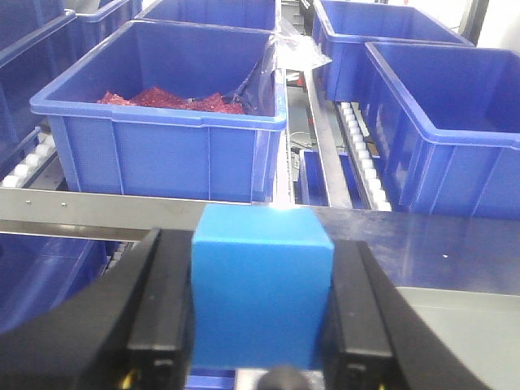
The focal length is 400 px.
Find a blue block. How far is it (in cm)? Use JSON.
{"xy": [262, 264], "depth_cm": 9.5}
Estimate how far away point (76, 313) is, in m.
0.077
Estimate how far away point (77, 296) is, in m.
0.084
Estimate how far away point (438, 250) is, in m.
0.534
